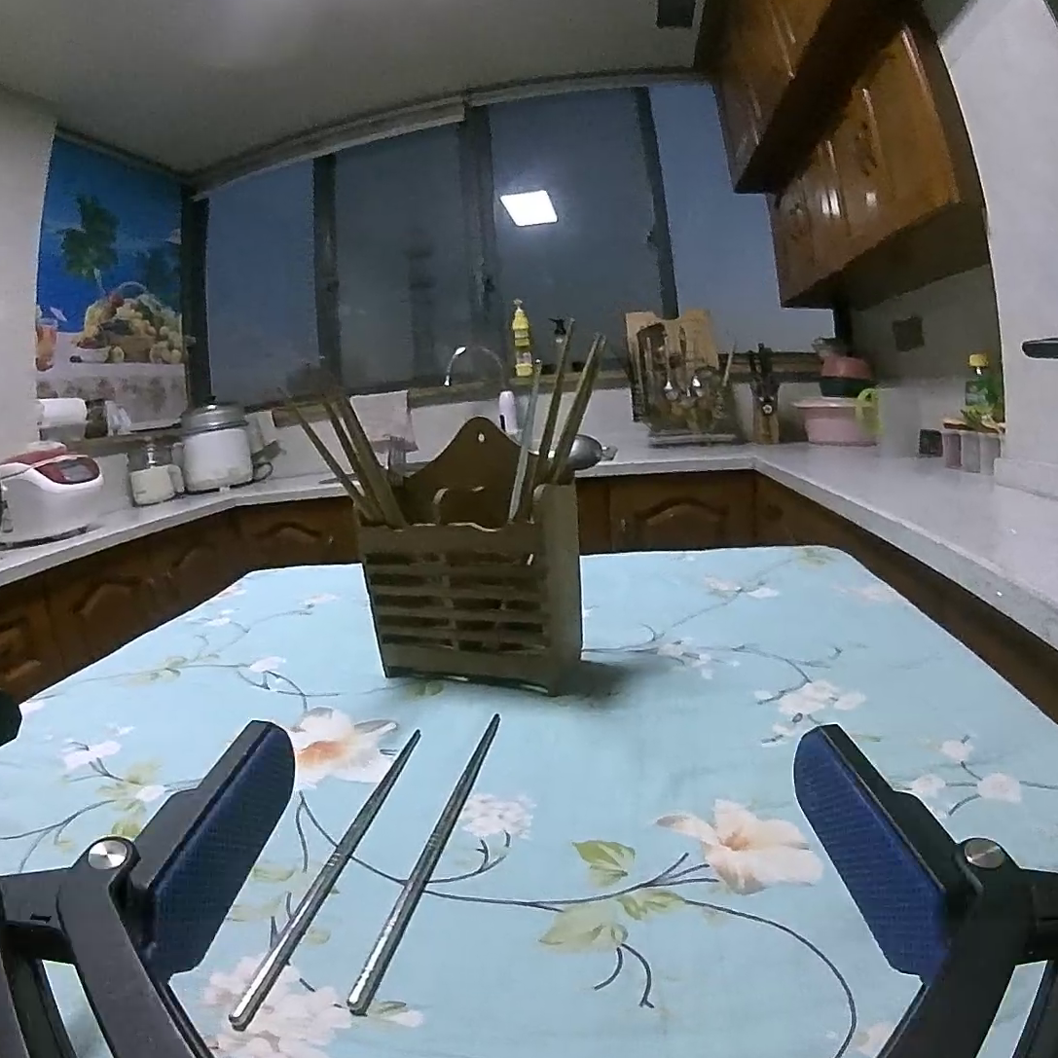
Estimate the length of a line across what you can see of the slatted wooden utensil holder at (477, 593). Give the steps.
Physical size ≈ 18.7 cm
Opposite edges: (463, 426), (473, 678)
Size in the image = √((473 − 463)² + (678 − 426)²) = 252 px
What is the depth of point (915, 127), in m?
0.690
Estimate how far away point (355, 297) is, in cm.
213.0
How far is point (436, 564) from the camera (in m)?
0.403
